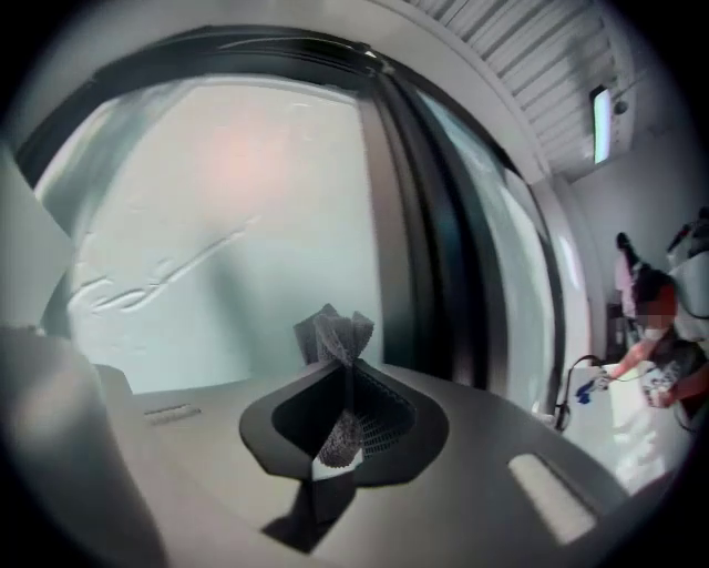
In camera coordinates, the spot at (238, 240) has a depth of 14.2cm.
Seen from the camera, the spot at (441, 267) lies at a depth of 13.4cm.
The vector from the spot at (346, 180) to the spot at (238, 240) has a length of 15.9cm.
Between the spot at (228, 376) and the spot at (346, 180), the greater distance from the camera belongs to the spot at (346, 180).
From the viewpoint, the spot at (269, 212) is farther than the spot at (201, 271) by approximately 3.9cm.
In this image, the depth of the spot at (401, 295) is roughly 15.6cm.
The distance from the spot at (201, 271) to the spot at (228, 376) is 9.7cm.
